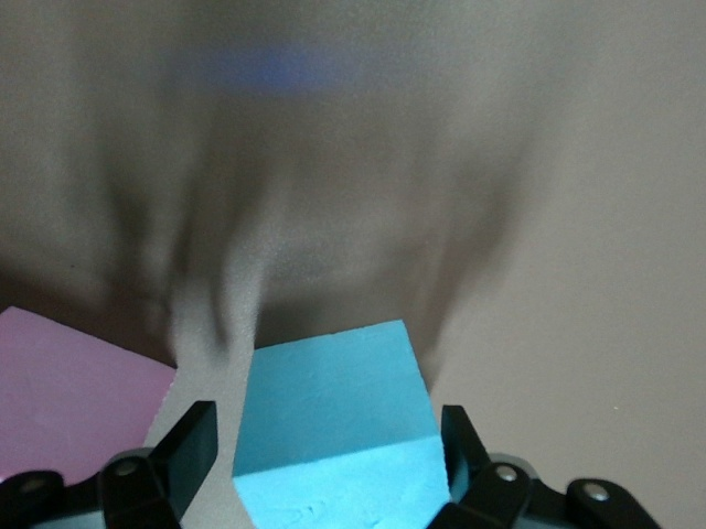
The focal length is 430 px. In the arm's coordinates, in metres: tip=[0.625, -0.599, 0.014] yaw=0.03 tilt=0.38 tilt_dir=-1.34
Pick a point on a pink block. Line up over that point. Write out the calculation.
Pink block: at (82, 397)
Spot straight below the gripper: (329, 430)
Gap right in the picture ≈ -0.081 m
Gap up in the picture ≈ 0.030 m
Picture right, in the arm's axes = (cos(yaw), sin(yaw)) = (cos(0.03), sin(0.03)) = (1.000, 0.030)
Picture up, in the arm's axes = (-sin(yaw), cos(yaw)) = (-0.030, 1.000)
Move = gap right * picture right + gap up * picture up = -0.081 * (1.000, 0.030) + 0.030 * (-0.030, 1.000) = (-0.082, 0.028) m
Target = tip + move = (0.625, -0.599) + (-0.082, 0.028) = (0.543, -0.571) m
Distance to move = sqrt((-0.082)^2 + 0.028^2) = 0.087 m
Lined up already (within 0.02 m)? 0.087 >= 0.02, so no
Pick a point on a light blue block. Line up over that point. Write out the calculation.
Light blue block: at (339, 451)
Spot straight below the gripper: (329, 430)
Gap right in the picture ≈ 0.003 m
Gap up in the picture ≈ 0.029 m, ignoring height (the point only appears below the landing spot because of the viewpoint)
Picture right, in the arm's axes = (cos(yaw), sin(yaw)) = (cos(0.03), sin(0.03)) = (1.000, 0.030)
Picture up, in the arm's axes = (-sin(yaw), cos(yaw)) = (-0.030, 1.000)
Move = gap right * picture right + gap up * picture up = 0.003 * (1.000, 0.030) + 0.029 * (-0.030, 1.000) = (0.002, 0.029) m
Target = tip + move = (0.625, -0.599) + (0.002, 0.029) = (0.627, -0.570) m
Distance to move = sqrt(0.002^2 + 0.029^2) = 0.029 m
Lined up already (within 0.02 m)? 0.029 >= 0.02, so no
